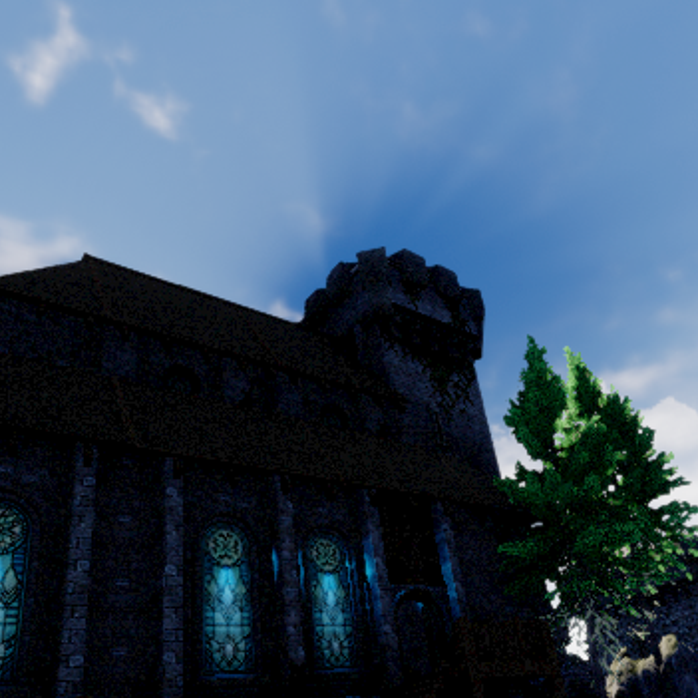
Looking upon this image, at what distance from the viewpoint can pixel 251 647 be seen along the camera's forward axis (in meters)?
14.7

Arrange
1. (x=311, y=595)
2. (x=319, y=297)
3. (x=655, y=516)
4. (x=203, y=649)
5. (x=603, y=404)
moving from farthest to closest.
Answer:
(x=319, y=297), (x=603, y=404), (x=655, y=516), (x=311, y=595), (x=203, y=649)

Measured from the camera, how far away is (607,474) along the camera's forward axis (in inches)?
786

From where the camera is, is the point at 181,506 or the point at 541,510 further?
the point at 541,510

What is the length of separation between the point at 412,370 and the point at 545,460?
32.0 feet

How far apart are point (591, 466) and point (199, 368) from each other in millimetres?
13514

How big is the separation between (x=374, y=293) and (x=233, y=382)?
32.7ft

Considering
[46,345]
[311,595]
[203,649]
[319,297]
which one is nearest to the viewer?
[203,649]

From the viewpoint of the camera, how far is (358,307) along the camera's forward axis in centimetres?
3100

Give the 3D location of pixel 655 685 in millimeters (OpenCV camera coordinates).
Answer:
(10103, 11013, 18798)

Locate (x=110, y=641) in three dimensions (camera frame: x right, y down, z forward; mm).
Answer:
(-5017, 6190, 13146)

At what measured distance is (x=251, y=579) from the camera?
1577 centimetres

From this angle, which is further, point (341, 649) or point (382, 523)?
point (382, 523)

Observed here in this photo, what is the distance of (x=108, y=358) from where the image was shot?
806 inches

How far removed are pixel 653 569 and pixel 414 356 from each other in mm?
14359

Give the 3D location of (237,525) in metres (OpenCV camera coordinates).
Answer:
(-2.86, 4.64, 16.36)

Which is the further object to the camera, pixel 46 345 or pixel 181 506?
pixel 46 345

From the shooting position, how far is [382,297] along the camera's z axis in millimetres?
30029

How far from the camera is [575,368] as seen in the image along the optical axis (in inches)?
1083

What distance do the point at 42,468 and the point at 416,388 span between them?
17263 millimetres

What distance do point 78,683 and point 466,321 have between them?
25203 millimetres

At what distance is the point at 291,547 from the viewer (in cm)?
1635

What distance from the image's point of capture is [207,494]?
1642 cm
